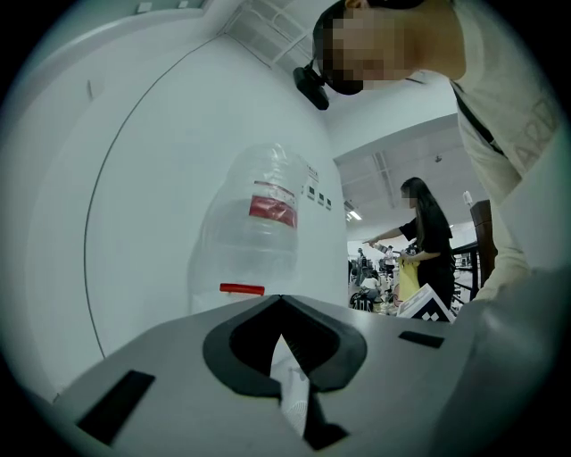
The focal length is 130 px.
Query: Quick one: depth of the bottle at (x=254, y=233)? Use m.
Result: That's 0.319 m.
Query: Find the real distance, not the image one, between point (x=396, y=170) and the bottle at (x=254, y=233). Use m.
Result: That's roughly 4.564 m.
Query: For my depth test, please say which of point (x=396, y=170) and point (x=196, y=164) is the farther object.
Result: Point (x=396, y=170) is the more distant one.
